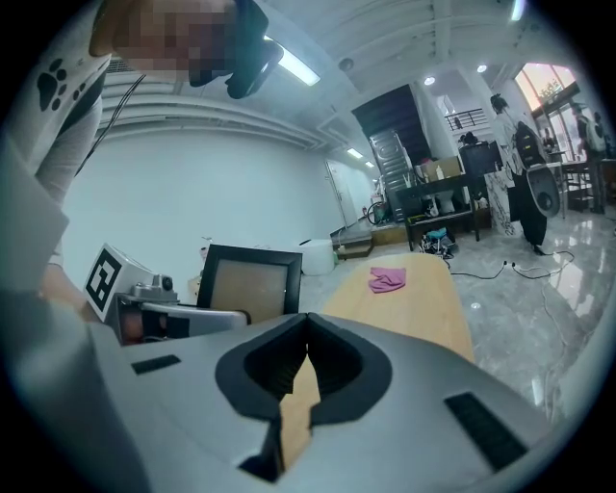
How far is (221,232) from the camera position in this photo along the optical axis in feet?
5.189

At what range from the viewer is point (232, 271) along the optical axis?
0.148m

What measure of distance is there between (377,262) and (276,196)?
196.9 cm

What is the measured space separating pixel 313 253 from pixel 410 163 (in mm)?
2317

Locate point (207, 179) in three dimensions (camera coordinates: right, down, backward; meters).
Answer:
(-1.209, -0.841, -1.508)

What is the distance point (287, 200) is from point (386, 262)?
207.5 centimetres

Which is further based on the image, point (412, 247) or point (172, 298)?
point (412, 247)

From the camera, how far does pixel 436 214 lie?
65.31 inches

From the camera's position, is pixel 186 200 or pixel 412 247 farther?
pixel 412 247

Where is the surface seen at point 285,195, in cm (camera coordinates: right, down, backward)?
(-35.3, -90.3, -245.1)

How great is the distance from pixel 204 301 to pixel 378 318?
467 millimetres

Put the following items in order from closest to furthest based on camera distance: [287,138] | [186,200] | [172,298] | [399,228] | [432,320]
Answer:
1. [172,298]
2. [432,320]
3. [186,200]
4. [399,228]
5. [287,138]

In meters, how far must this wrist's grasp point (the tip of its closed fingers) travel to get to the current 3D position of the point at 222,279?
0.093

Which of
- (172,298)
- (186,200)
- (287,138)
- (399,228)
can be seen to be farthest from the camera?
(287,138)

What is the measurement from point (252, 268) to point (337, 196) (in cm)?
419.9

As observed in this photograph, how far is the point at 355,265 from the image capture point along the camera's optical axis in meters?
2.070

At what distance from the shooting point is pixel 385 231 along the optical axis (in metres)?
2.381

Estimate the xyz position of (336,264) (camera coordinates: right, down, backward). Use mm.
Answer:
(502, 271, -2344)

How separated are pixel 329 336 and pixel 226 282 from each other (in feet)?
0.389

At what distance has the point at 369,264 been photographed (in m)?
0.824

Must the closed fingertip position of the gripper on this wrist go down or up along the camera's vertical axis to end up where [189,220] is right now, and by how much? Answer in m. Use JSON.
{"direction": "up", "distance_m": 0.343}

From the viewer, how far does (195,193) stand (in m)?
1.401

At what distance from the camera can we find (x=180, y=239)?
48.90 inches

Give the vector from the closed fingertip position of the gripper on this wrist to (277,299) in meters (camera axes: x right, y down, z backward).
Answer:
(-0.022, 0.001, -0.039)

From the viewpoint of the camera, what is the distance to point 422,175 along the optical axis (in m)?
2.223

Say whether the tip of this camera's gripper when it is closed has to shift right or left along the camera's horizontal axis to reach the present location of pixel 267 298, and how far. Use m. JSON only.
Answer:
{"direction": "left", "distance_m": 0.033}
